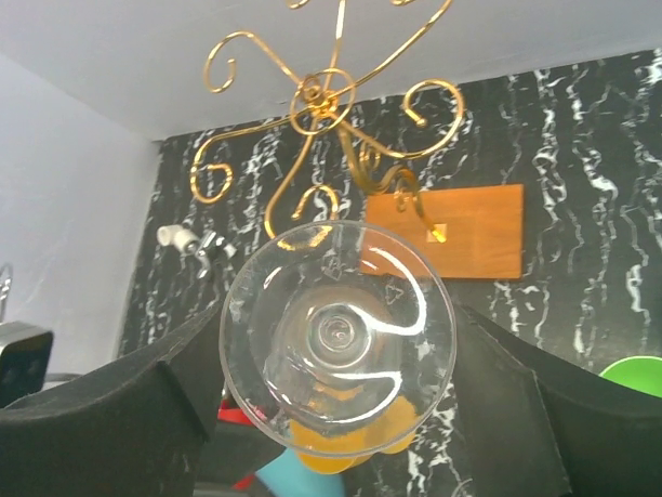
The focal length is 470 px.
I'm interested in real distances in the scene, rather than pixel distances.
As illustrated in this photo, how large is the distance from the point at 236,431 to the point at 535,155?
19.63 inches

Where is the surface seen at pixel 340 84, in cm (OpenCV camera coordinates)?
(1.5, -25.3, 73.0)

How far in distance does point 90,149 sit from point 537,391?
3.198 feet

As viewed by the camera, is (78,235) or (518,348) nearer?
(518,348)

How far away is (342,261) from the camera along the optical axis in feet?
0.467

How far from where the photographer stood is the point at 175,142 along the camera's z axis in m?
0.955

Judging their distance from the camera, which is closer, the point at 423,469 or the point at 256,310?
the point at 256,310

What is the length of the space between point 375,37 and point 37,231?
2.105 feet

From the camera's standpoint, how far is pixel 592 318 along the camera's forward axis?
0.510m

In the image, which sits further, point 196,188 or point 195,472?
point 196,188

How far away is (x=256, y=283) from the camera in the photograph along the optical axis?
13.9 centimetres

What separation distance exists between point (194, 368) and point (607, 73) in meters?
0.656

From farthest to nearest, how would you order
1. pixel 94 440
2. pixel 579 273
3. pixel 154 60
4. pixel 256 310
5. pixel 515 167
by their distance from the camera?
pixel 154 60, pixel 515 167, pixel 579 273, pixel 256 310, pixel 94 440

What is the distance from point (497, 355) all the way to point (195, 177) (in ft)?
2.738

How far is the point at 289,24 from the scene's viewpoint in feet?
2.047

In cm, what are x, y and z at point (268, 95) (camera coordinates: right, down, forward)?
(-10.3, -25.4, 78.7)

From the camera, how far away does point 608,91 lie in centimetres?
57.2

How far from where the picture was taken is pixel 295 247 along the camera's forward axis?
14.1cm

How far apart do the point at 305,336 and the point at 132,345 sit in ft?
2.639

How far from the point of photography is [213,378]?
12.7cm

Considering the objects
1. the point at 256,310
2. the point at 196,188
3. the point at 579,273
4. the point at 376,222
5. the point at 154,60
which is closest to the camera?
the point at 256,310

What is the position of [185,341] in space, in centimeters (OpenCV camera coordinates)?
(-3.3, 2.1, 10.8)

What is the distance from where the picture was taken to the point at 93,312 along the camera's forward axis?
2.952ft
